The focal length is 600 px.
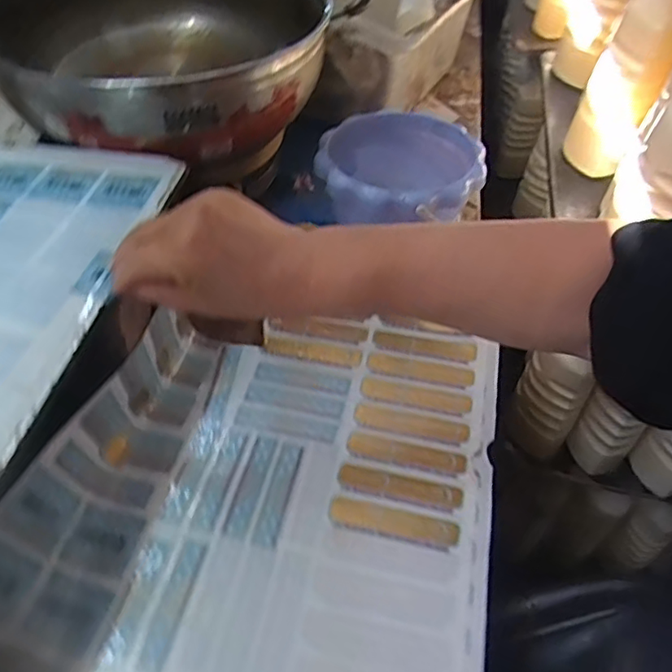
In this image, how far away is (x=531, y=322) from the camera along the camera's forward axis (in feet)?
1.277

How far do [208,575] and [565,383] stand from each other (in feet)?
1.435

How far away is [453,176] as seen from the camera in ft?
1.903

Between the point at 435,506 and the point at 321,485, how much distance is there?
0.086 m

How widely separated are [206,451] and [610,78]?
0.559 metres

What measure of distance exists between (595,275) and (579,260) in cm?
1.3

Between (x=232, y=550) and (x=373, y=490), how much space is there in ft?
0.364

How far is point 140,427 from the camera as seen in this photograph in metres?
0.481

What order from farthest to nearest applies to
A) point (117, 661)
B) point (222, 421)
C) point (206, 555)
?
point (222, 421) > point (206, 555) > point (117, 661)

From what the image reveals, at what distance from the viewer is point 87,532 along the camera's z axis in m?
0.423

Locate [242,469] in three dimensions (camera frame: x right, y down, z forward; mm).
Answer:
(-71, 103, 457)

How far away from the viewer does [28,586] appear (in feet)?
1.251

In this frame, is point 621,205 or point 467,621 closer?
point 467,621

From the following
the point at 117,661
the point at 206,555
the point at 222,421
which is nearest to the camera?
the point at 117,661

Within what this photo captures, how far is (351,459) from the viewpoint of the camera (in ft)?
1.524

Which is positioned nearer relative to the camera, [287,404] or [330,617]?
[330,617]

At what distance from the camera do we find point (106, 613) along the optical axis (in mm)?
390

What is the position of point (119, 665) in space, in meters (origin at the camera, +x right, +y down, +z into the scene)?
(-0.134, 0.204, 0.369)

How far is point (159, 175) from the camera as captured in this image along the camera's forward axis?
0.482m

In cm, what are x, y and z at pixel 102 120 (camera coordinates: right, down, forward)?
(-19.2, -17.6, 48.9)

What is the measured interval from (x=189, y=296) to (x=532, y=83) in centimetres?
101.5

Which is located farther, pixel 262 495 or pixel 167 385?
pixel 167 385

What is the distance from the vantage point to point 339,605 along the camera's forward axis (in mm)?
393
